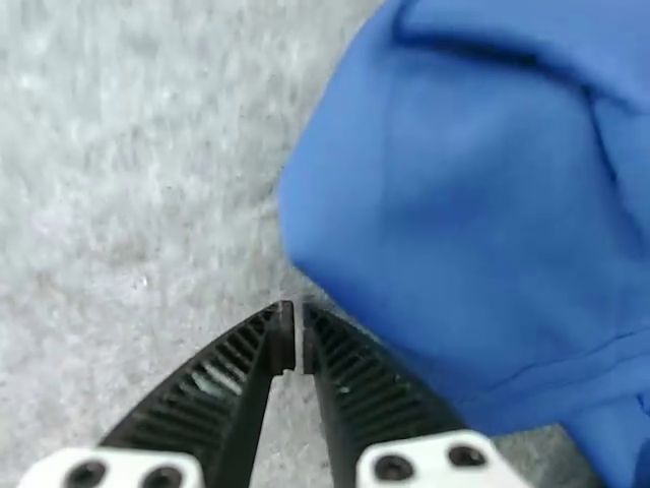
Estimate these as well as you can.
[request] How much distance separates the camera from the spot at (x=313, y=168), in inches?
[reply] 4.8 in.
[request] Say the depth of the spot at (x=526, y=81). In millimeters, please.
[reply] 122 mm.
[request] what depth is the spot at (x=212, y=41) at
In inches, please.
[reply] 4.8 in.
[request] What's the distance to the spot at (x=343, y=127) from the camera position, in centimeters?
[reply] 12.0 cm.
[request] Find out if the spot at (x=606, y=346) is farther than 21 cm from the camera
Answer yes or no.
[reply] No.
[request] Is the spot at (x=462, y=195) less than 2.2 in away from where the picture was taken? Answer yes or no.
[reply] No.
